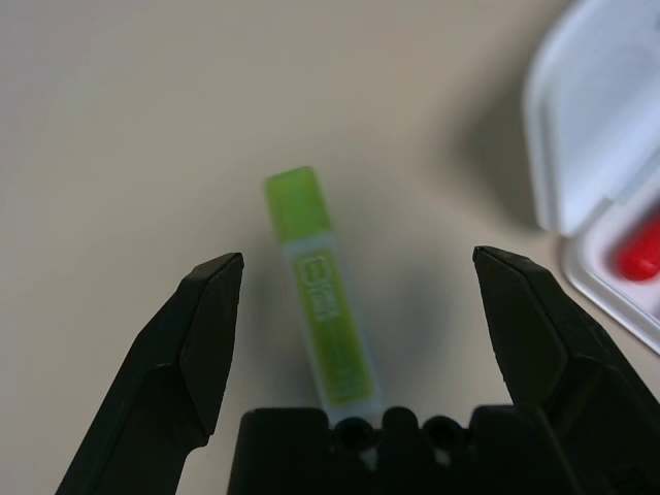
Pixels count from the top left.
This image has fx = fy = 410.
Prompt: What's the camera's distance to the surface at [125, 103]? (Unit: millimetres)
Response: ~216 millimeters.

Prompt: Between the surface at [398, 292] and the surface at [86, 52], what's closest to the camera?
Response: The surface at [398, 292].

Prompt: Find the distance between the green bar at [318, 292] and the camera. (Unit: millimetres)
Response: ~178 millimeters.

